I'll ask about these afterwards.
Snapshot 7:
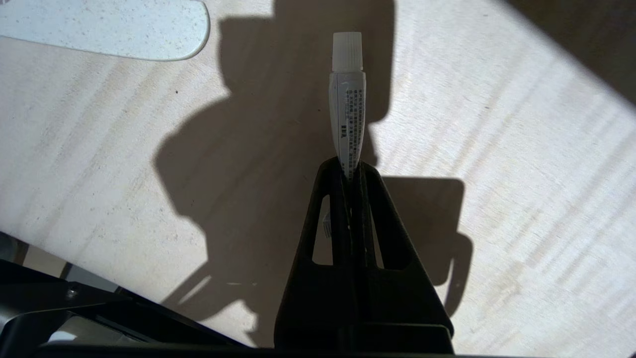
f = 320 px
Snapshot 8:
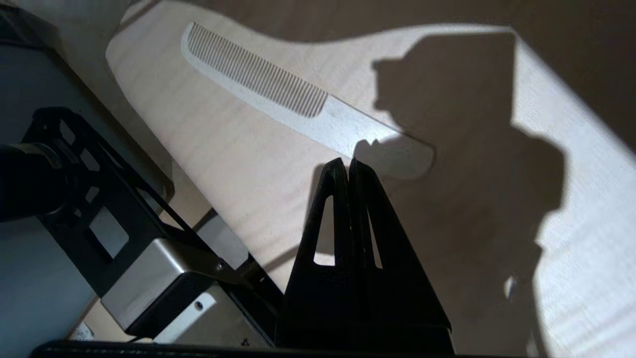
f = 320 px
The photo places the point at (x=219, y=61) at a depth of 192mm.
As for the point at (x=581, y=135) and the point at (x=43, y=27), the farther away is the point at (x=43, y=27).
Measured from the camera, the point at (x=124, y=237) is 383mm away.
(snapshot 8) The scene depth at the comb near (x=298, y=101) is 177mm.
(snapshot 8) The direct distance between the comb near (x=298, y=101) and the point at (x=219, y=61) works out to 57mm.
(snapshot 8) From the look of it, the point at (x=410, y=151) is 162mm from the camera.
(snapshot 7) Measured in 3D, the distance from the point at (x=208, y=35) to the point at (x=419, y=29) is 80mm.
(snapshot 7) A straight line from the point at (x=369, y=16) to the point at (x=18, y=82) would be 140mm long.
